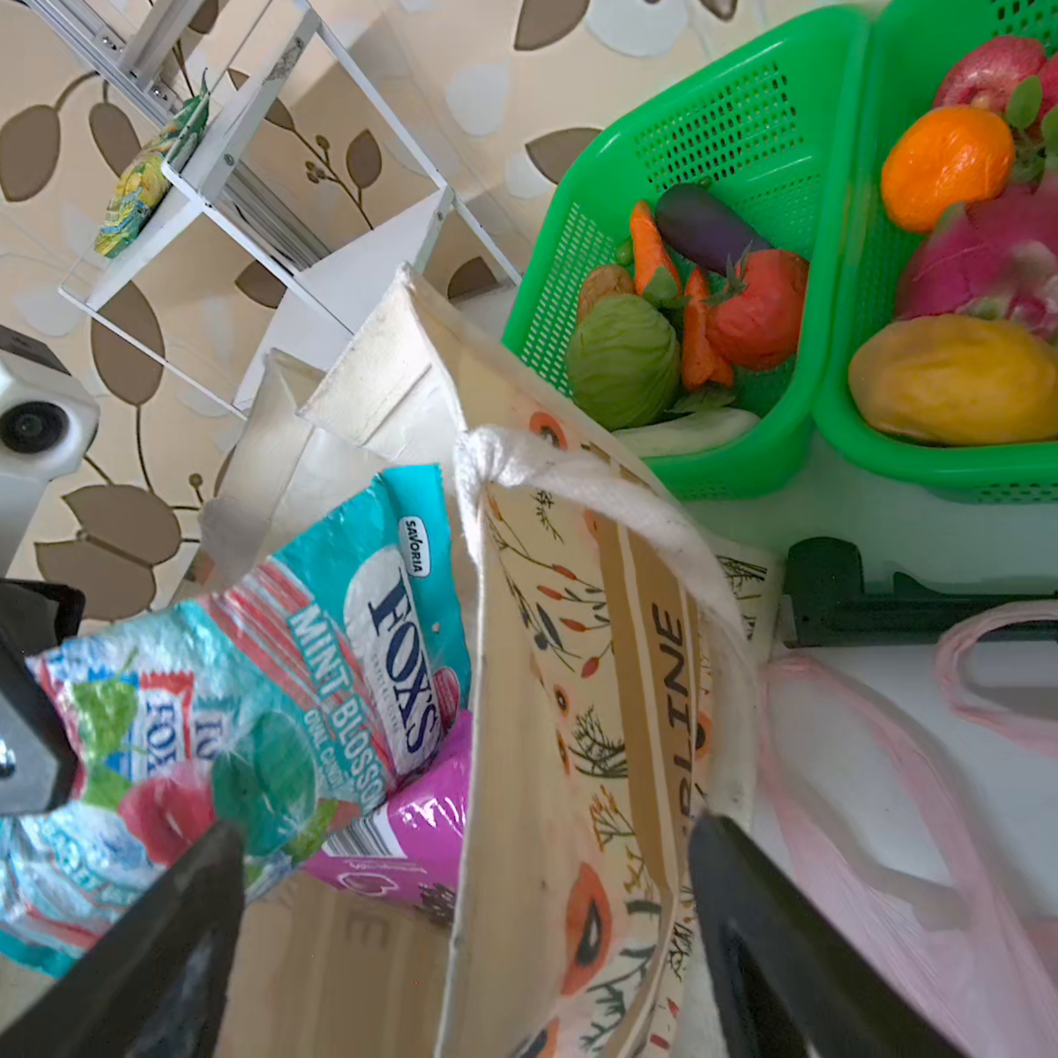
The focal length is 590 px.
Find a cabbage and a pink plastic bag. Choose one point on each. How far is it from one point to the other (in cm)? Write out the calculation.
Cabbage: pixel (622, 361), depth ~ 42.5 cm
Pink plastic bag: pixel (958, 849), depth ~ 26.6 cm
Difference across the image ~ 26.7 cm
Depth difference = 42.5 - 26.6 = 15.9 cm
Distance = sqrt(difference across the image**2 + depth difference**2) = sqrt(26.7**2 + 15.9**2) = 31.1 cm
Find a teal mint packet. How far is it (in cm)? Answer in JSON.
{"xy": [262, 688], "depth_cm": 16.3}
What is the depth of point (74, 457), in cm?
20.5
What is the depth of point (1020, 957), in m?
0.227
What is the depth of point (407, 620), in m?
0.181
